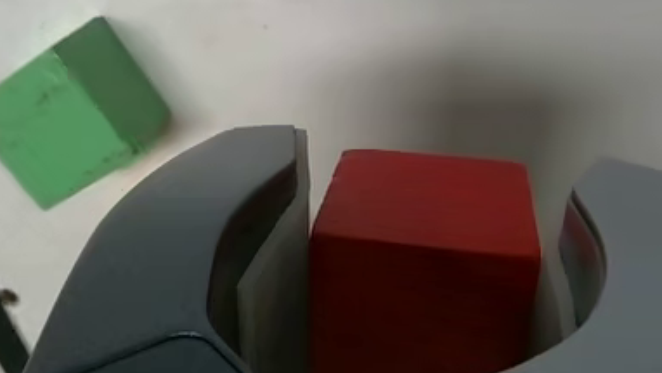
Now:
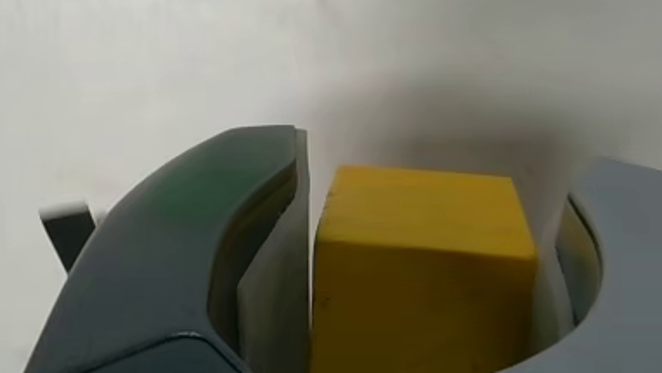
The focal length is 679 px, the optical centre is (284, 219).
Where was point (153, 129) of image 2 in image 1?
[44, 230]
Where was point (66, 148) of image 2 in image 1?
out of view
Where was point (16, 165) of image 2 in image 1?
out of view
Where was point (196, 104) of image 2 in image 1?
[77, 215]
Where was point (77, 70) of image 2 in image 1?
out of view
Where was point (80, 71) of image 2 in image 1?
out of view
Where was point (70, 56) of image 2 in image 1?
out of view
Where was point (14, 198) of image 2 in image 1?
out of view
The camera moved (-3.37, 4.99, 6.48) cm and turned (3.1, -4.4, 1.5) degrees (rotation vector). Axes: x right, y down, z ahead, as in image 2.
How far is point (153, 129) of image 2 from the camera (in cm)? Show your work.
Same point in image 1: (44, 230)
Lens distortion: small
Without the rotation = (44, 230) rotated by (-3.1, 4.4, -1.5) degrees = (102, 272)
Disparity in y = 272 - 129 = 143 px
Pixels from centre = 272 - 219 = 53 px
Depth = (focal length × move down - pixels from centre × move ahead) / disparity = (679 × 4.99 - 53 × 6.48) / 143 = (3388.21 - 343.44) / 143 = 3044.77 / 143 = 21.3 cm
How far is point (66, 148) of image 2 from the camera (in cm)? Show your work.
Same point in image 1: out of view, so can't triangulate
Depth ≈ 22.2 cm
